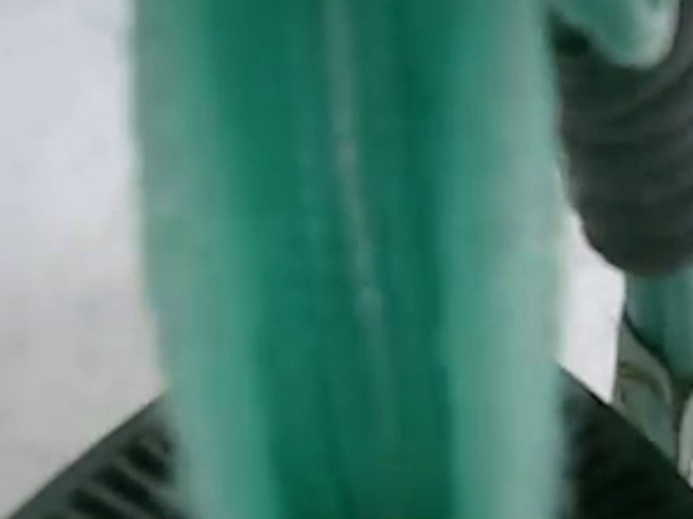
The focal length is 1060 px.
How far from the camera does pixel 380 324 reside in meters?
0.09

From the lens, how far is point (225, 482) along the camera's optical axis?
0.10 meters

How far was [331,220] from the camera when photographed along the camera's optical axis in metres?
0.09

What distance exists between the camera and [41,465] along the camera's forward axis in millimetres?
264

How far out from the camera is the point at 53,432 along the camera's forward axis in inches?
10.56

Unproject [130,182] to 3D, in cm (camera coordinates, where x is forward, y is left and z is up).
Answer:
(30.4, 6.1, 2.2)

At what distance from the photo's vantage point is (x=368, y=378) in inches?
3.72

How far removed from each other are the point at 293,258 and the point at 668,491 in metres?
0.04

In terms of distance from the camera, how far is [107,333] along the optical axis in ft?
0.92

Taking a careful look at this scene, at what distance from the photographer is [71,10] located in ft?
1.12

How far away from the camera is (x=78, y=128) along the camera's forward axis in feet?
1.04

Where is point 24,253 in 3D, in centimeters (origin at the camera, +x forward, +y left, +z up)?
(29.5, 8.8, 0.2)

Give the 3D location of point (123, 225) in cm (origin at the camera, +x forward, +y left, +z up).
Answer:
(29.7, 6.2, 1.0)
